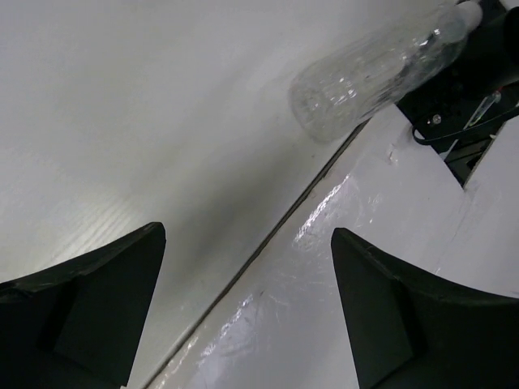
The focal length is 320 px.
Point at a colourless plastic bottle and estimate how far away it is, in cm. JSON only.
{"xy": [341, 89], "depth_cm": 30.4}
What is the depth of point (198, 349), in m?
0.243
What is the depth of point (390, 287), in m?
0.080
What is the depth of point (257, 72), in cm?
28.0
